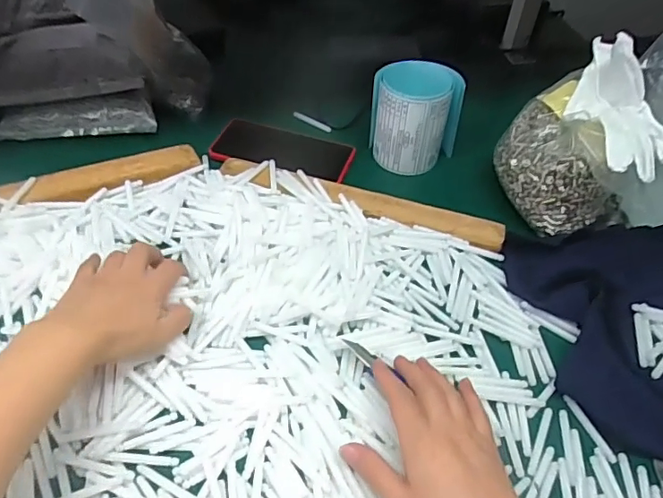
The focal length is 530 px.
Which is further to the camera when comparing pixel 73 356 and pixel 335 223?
pixel 335 223

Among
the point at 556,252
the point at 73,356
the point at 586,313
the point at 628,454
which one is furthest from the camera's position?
the point at 556,252

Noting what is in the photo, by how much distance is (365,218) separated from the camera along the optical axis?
1.807 ft

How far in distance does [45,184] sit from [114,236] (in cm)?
10.4

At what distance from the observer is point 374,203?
1.865ft

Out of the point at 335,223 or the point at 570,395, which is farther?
the point at 335,223

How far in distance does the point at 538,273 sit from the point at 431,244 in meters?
0.106

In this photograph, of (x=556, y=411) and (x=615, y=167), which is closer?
(x=556, y=411)

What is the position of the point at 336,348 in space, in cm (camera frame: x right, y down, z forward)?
(0.5, 8.6, 45.7)

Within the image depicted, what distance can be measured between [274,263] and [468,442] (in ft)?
0.790

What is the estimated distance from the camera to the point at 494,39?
824 millimetres

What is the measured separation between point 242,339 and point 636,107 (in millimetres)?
444

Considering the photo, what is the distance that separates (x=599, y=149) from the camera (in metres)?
0.506

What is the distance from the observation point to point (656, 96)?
0.523 m

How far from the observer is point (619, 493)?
38.6 cm

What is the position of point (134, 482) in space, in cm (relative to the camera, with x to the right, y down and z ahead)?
(-14.1, 16.7, 37.9)

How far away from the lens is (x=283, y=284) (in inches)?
19.42

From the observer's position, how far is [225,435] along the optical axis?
0.398m

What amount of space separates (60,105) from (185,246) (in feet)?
0.858

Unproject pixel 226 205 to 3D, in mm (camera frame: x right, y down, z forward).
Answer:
(-107, -44, 540)

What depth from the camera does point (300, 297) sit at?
48.4 centimetres

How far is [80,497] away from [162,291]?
16.2cm

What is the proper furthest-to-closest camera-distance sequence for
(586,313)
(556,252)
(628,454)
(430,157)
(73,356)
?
(430,157), (556,252), (586,313), (628,454), (73,356)
